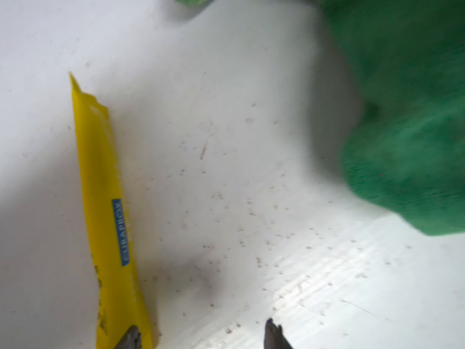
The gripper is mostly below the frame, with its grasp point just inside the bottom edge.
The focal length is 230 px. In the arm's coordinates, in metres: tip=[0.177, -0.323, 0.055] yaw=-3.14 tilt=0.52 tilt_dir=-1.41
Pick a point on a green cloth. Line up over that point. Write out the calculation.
Green cloth: pixel (436, 158)
Going straight down, the gripper lands at: (205, 298)
Gap right in the image: about 0.083 m
Gap up in the image: about 0.065 m
Image right, in the arm's axes = (cos(yaw), sin(yaw)) = (cos(-3.14), sin(-3.14)) = (-1.000, -0.002)
Image up, in the arm's axes = (-sin(yaw), cos(yaw)) = (0.002, -1.000)
Move = gap right * image right + gap up * image up = 0.083 * (-1.000, -0.002) + 0.065 * (0.002, -1.000) = (-0.083, -0.065) m
Goal = tip + move = (0.177, -0.323) + (-0.083, -0.065) = (0.094, -0.388) m
Length of the move = sqrt((-0.083)^2 + (-0.065)^2) = 0.105 m
Lined up already (within 0.02 m)? 0.105 >= 0.02, so no
